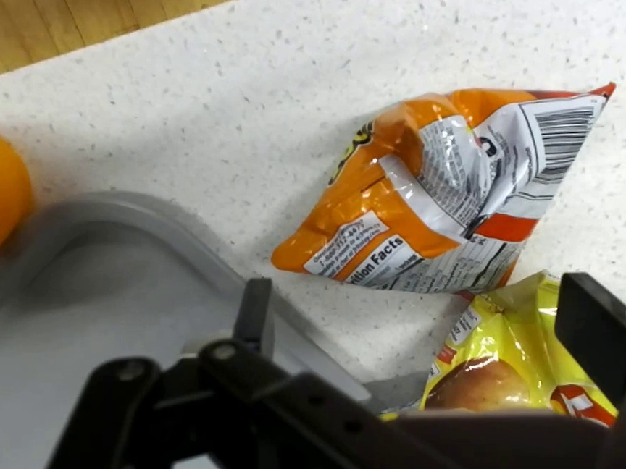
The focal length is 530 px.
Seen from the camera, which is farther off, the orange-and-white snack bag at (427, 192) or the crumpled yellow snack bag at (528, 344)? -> the crumpled yellow snack bag
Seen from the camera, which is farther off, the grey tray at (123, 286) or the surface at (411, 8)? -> the grey tray at (123, 286)
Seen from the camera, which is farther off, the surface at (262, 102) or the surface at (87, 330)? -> the surface at (87, 330)
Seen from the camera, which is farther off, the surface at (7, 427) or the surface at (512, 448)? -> the surface at (7, 427)
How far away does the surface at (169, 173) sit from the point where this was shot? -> 0.253 metres
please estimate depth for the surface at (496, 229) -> 0.224 metres
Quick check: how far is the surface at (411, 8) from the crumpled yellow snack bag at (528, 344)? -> 0.160 metres
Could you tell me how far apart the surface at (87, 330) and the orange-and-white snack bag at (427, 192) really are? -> 0.198 metres
